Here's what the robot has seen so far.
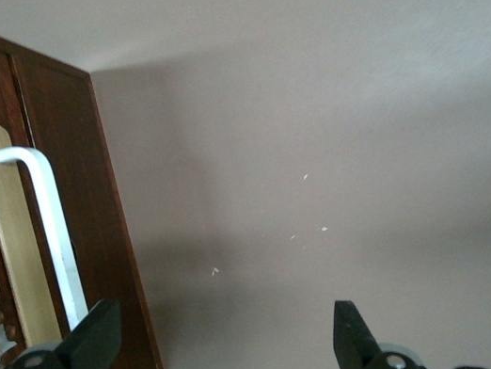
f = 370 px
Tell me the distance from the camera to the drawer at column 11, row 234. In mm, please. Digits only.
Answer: 239
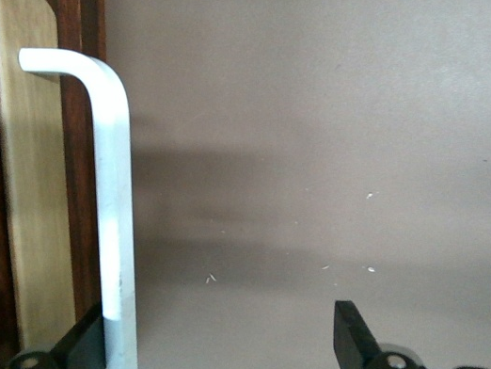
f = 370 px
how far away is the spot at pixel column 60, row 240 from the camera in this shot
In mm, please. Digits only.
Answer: 154
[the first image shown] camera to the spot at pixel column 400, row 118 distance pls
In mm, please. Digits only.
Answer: 342
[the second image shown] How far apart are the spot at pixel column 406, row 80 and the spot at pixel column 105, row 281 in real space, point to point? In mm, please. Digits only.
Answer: 214
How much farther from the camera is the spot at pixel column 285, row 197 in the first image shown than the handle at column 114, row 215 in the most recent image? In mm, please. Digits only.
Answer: 242
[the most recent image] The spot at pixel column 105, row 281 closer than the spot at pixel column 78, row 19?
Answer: Yes.
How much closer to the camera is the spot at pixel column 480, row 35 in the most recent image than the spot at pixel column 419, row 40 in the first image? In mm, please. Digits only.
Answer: 111
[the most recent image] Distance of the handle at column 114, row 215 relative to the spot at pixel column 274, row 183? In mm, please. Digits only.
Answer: 156
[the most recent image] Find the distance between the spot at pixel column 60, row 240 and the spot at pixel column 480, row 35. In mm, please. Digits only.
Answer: 262
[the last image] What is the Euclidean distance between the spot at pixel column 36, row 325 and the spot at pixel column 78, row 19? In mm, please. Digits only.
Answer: 127
